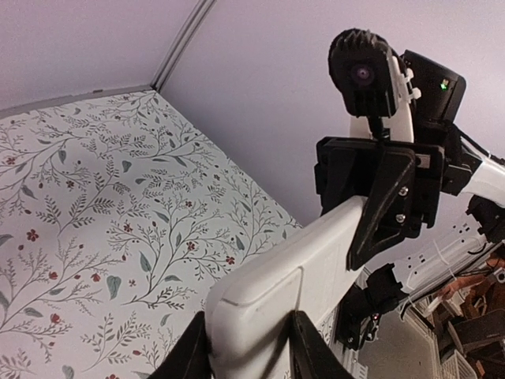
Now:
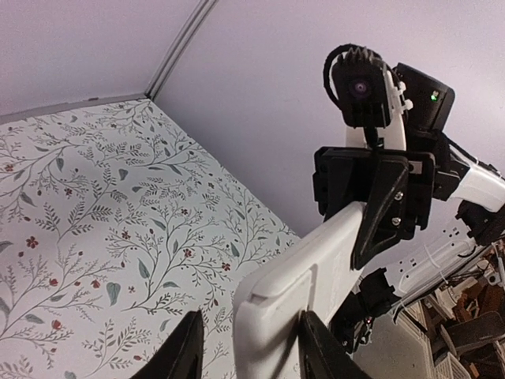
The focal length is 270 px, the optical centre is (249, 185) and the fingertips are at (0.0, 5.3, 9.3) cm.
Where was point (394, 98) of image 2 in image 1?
[400, 86]
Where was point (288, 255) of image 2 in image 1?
[271, 255]
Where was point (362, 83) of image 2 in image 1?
[365, 68]
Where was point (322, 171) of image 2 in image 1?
[323, 163]
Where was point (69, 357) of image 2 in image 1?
[67, 351]
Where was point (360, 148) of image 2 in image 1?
[365, 138]
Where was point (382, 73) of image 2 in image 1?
[386, 58]
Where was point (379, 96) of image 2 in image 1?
[383, 83]
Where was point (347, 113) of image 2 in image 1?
[349, 101]
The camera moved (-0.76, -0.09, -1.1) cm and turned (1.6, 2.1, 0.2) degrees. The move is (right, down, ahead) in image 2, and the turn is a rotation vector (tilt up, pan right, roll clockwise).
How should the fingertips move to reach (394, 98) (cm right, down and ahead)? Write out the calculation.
In image 1: (400, 86)
Lens distortion: too large to triangulate
Depth by eye ≈ 16.5 cm
Right of the camera ≈ 10.2 cm
Down from the camera ≈ -6.1 cm
Offset = (right, down, depth) − fingertips = (10.2, -6.1, 16.5) − (0.0, 5.3, 9.3) = (10.2, -11.4, 7.2) cm
Is that point where the fingertips would close? no
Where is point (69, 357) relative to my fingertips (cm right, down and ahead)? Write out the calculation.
In image 1: (67, 351)
Lens distortion: noticeable, but triangulation still works here
Without the rotation = (67, 351) rotated by (-1.6, -2.1, -0.2) degrees = (49, 367)
Disparity in x = 49 − 69 = -20 px
Pixels from centre = 49 − 249 = -200 px
Depth = (focal length × move right − pixels from centre × move ahead) / disparity = (270 × (-0.76) − (-200) × (-1.1)) / (-20) = (-205.2 − 220) / (-20) = -425.2 / (-20) = 21.3 cm
Right of the camera ≈ -20.4 cm
Down from the camera ≈ 19.4 cm
Offset = (right, down, depth) − fingertips = (-20.4, 19.4, 21.3) − (0.0, 5.3, 9.3) = (-20.4, 14.1, 12.0) cm
Is that point where the fingertips would close? no
